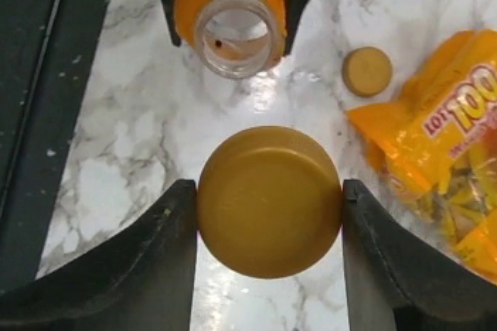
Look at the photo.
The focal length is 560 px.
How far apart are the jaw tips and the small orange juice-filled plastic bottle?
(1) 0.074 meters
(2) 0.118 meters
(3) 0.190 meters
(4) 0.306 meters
2

